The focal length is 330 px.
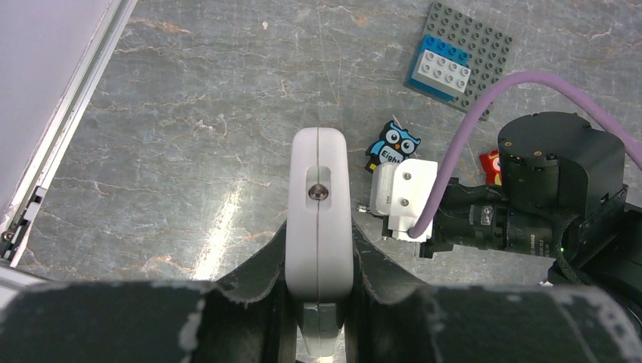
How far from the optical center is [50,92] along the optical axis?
1.207 feet

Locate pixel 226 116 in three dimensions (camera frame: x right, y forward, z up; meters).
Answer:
(-0.122, 0.399, 0.080)

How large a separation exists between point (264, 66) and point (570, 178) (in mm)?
342

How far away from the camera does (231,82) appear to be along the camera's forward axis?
403 mm

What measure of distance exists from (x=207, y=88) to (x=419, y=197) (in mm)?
293

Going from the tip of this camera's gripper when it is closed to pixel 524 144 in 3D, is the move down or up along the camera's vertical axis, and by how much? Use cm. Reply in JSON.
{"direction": "up", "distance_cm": 4.5}

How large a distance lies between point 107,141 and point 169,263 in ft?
0.52

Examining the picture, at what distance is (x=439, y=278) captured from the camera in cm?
43.0

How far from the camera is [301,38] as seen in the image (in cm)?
42.0

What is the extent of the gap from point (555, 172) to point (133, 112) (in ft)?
1.38

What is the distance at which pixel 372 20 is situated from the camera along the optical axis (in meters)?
0.44

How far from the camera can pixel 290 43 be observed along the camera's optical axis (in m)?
0.42

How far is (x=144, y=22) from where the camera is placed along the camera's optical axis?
0.39 m

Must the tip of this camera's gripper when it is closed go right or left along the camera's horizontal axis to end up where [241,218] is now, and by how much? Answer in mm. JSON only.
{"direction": "left", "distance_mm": 101}

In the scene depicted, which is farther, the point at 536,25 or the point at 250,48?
the point at 536,25

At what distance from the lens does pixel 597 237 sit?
0.740 feet

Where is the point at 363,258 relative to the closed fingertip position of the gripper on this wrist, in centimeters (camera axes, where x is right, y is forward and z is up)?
(1.5, -4.3, -0.5)

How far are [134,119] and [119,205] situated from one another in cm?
10.3

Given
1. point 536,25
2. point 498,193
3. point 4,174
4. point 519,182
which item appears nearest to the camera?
point 519,182

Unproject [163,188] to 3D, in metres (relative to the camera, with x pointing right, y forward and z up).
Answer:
(-0.192, 0.384, -0.008)

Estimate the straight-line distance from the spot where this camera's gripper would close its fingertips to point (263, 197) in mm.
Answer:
262

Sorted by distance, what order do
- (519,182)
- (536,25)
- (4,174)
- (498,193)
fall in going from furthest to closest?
(536,25)
(4,174)
(498,193)
(519,182)

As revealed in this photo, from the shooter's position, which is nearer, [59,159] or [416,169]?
[416,169]

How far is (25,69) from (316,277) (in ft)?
1.39

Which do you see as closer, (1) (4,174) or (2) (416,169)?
(2) (416,169)

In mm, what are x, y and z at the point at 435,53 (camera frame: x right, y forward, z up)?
(139, 413, 164)

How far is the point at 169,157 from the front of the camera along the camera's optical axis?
1.268ft
